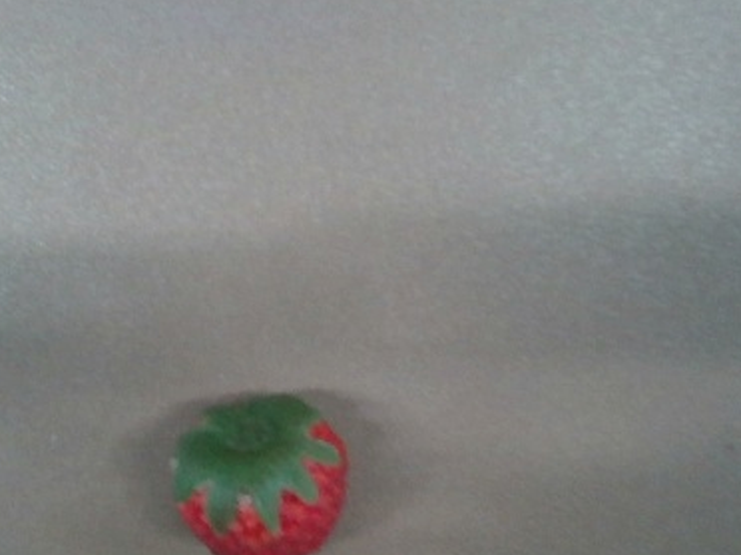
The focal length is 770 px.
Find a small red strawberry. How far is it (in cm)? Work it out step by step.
Pixel: (259, 470)
Endpoints: (176, 481), (345, 481)
Span in pixels = 345 − 176 = 169 px
Actual span ≈ 3.0 cm
Distance from the camera = focal length × actual span ÷ span in pixels = 770 × 3.0 ÷ 169 = 13.7 cm
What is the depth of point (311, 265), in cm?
14.8
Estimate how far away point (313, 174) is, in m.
0.145
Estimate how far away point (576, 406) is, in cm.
15.3
